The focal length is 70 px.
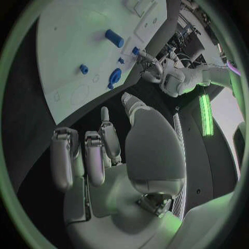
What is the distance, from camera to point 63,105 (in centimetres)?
14.0

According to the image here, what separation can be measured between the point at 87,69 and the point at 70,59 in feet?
0.117

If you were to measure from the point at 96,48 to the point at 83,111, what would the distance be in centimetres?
21.5

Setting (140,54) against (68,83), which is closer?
(68,83)

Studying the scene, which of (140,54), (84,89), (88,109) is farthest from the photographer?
(88,109)

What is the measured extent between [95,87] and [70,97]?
0.092 metres

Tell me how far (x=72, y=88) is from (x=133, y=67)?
358 mm

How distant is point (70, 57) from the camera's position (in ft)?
0.246

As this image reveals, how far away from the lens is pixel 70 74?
10.2cm

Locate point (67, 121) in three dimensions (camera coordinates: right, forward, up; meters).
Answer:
(-0.200, 0.205, 0.009)

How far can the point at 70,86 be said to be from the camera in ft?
0.403

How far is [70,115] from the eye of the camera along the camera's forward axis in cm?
20.5

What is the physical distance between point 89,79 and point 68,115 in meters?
0.113

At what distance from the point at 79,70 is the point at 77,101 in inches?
3.67

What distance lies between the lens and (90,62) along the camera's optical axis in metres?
0.123

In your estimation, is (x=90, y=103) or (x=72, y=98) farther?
(x=90, y=103)

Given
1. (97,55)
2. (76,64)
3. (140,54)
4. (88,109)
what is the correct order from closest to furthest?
1. (76,64)
2. (97,55)
3. (140,54)
4. (88,109)

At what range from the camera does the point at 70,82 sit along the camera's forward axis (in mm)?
116

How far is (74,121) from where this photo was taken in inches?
9.86

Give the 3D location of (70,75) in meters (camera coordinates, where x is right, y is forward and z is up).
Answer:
(-0.104, 0.104, 0.077)

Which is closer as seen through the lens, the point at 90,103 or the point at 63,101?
the point at 63,101

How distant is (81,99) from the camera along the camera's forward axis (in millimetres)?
196

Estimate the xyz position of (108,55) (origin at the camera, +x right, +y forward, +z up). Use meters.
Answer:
(-0.039, 0.149, 0.147)
